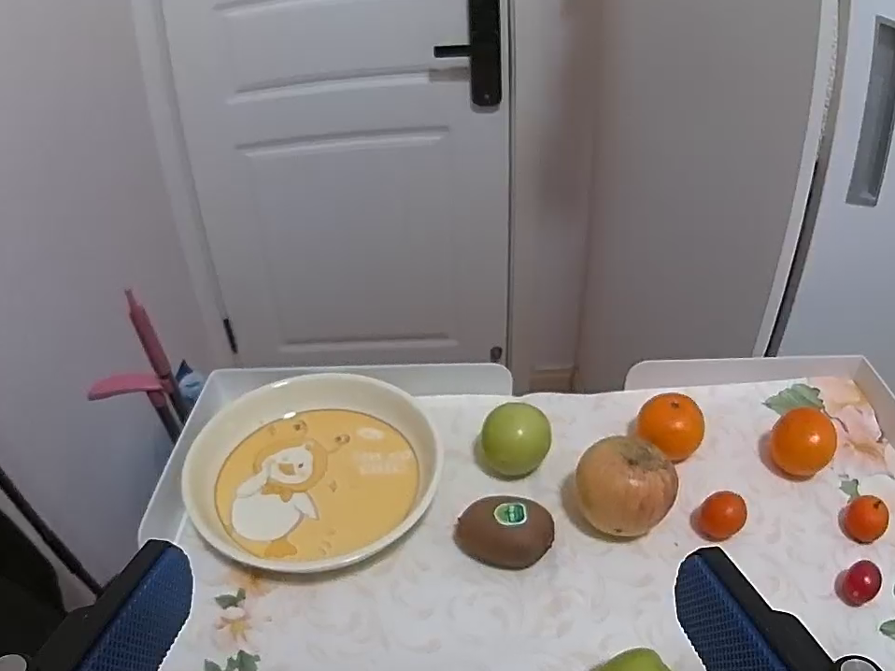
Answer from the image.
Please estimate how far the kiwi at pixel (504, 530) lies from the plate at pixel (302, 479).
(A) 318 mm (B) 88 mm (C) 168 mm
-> C
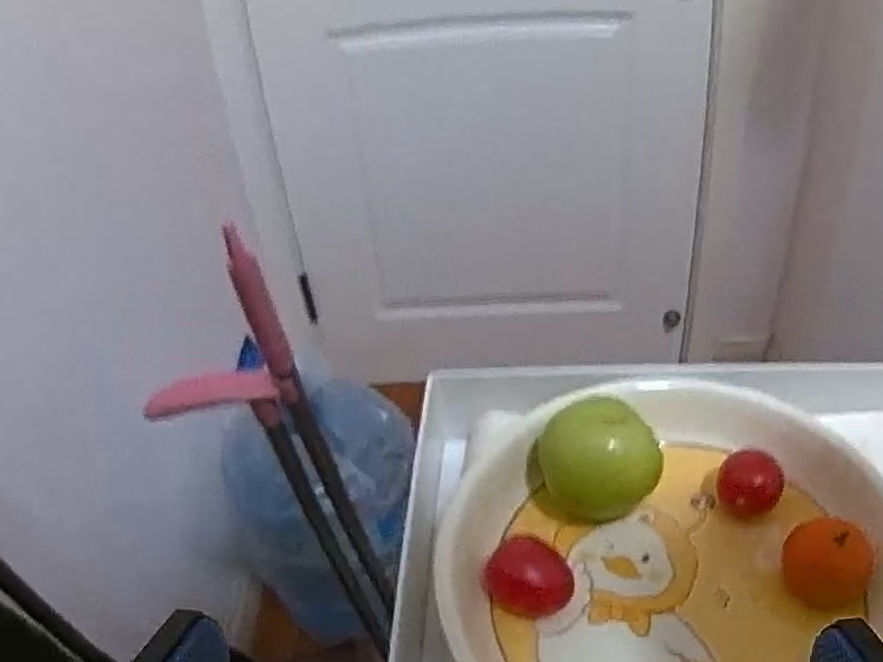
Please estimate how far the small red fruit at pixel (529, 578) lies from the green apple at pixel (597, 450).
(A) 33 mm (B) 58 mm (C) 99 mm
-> B
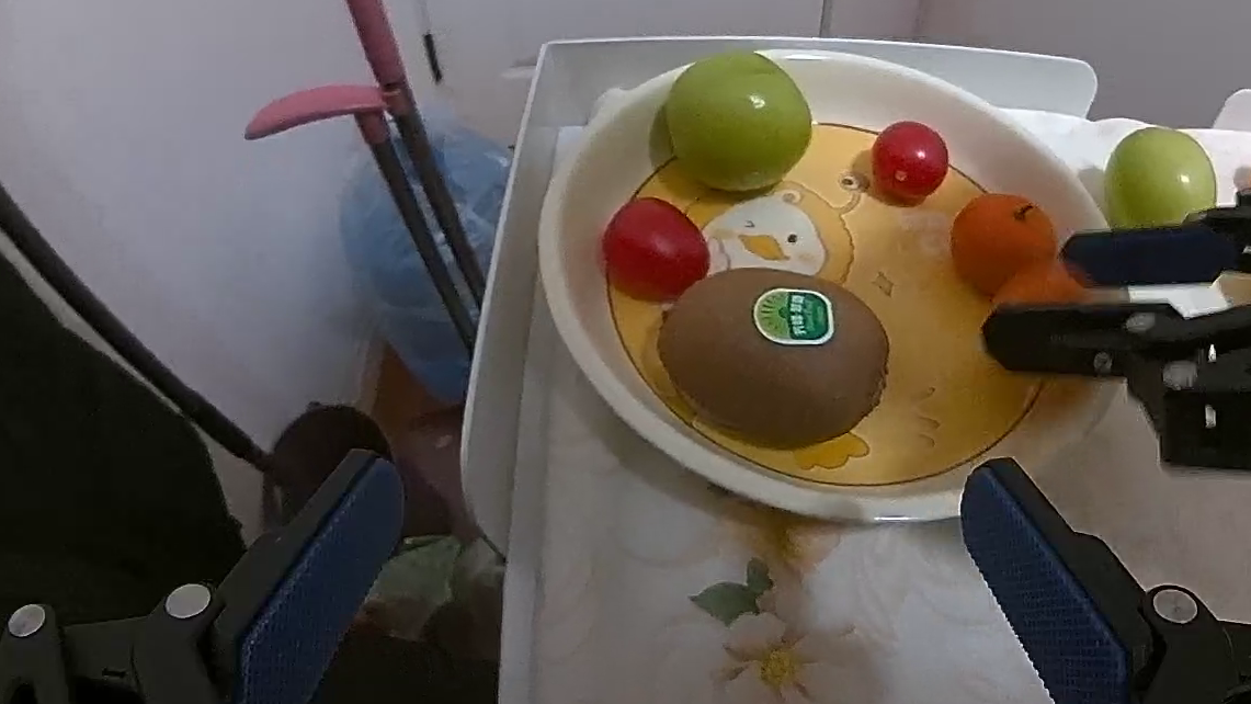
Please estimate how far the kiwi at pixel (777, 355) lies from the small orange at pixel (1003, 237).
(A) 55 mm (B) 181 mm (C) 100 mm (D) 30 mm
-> C
